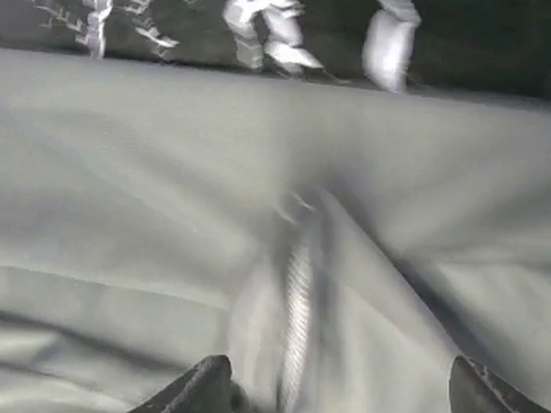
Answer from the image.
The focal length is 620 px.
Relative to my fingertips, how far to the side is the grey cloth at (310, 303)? My estimate is 0.012 m left.
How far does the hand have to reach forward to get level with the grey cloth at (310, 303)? Estimated 0.076 m.
